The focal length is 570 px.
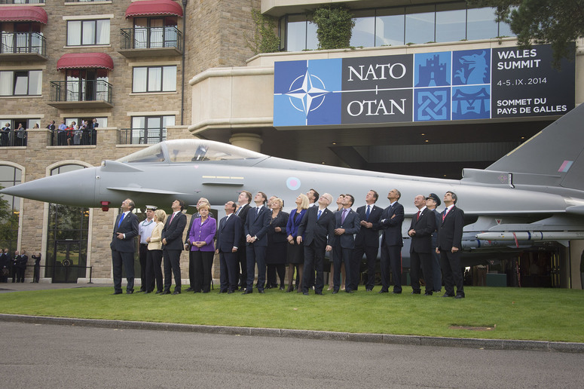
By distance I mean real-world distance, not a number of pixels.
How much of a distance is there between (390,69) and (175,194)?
10.7 meters

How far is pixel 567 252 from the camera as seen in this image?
2219cm

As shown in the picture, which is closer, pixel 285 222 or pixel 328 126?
pixel 285 222

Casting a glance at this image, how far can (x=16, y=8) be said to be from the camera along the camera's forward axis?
117 feet

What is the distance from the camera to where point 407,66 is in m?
20.8

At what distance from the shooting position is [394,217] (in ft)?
38.7

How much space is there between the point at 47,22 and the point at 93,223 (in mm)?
14175

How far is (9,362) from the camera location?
19.3 ft

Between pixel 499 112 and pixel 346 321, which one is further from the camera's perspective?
pixel 499 112

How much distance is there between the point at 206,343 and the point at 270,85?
16.2 m

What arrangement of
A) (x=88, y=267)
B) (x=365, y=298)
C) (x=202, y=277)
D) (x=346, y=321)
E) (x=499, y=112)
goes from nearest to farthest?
(x=346, y=321), (x=365, y=298), (x=202, y=277), (x=499, y=112), (x=88, y=267)

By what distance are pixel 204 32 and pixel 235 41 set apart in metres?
2.80

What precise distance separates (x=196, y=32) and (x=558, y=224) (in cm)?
2556

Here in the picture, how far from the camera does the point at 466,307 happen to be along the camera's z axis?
31.7ft

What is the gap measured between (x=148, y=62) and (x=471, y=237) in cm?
2719

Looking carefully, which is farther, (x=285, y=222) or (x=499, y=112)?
(x=499, y=112)

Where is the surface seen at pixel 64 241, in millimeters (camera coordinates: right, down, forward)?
(-13244, 2741, 33031)

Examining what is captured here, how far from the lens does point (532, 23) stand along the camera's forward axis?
13.1 meters

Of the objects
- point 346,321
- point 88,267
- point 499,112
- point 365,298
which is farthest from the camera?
point 88,267

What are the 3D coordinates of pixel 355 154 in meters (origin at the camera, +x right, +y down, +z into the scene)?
(3.25, -2.07, 29.11)

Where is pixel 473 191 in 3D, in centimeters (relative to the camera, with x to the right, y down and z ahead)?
(472, -9, 1475)

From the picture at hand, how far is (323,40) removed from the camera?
27344 mm

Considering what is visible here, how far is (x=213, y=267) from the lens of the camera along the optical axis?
28.5 meters
